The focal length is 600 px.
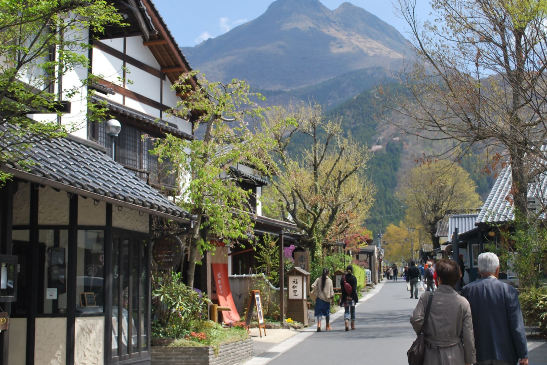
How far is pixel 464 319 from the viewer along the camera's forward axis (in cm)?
627

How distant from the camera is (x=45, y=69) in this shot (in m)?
7.10

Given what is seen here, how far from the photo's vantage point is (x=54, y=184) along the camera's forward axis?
806 cm

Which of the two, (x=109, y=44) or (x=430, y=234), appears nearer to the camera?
(x=109, y=44)

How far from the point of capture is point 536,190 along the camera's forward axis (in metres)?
16.3

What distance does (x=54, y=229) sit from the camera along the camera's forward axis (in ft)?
32.0

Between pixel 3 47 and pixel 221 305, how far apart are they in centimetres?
1180

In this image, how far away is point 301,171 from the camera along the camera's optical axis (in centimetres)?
3075

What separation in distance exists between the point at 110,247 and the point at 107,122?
4.54m

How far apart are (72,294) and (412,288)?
24948 millimetres

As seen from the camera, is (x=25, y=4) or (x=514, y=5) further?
(x=514, y=5)

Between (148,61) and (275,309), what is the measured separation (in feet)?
29.3

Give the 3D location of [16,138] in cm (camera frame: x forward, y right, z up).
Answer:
(848, -361, 62)

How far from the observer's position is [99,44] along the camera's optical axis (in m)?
15.3

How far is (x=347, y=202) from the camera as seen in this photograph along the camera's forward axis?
99.1ft

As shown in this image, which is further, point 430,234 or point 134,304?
point 430,234

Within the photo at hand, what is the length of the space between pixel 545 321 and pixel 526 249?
2.91 meters

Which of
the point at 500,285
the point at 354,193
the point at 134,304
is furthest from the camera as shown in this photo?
the point at 354,193

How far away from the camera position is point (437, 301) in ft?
20.9

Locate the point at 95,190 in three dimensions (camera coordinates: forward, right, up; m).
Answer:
(8.83, -2.60, -0.11)

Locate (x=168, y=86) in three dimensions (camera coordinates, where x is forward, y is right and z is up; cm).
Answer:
(1859, -324, 294)

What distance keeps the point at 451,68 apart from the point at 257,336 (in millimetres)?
8905

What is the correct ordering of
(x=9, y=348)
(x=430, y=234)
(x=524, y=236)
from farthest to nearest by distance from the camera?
(x=430, y=234), (x=524, y=236), (x=9, y=348)
